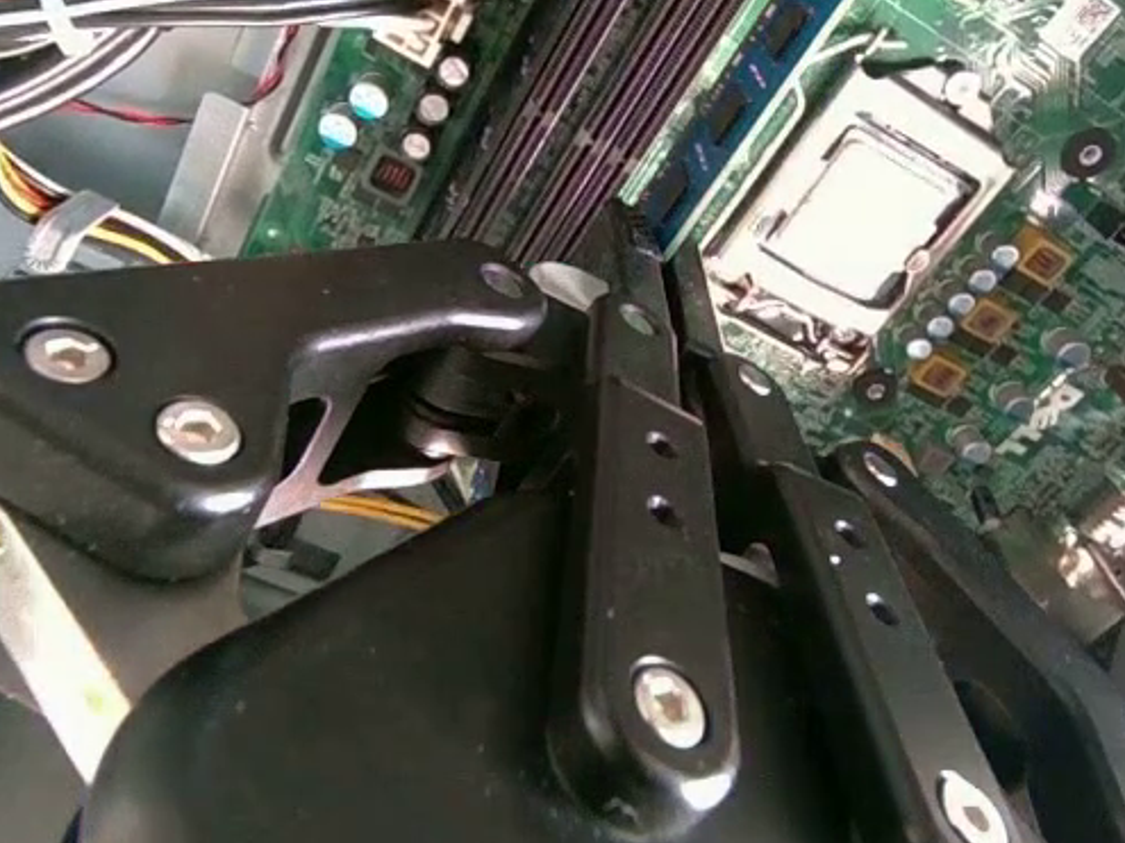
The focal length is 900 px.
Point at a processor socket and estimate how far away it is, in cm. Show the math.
Location: (871, 196)
Edges: (752, 326), (945, 106)
Span in pixels = √((945 - 752)² + (326 - 106)²) = 293 px
Physical span ≈ 6.5 cm
Distance from the camera = focal length · physical span / span in pixels = 900 · 6.5 / 293 = 20.0 cm
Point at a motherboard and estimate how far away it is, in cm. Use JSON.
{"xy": [967, 135], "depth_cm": 19.2}
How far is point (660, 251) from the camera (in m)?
0.161
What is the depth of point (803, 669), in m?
0.083
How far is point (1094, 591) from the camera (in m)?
0.249
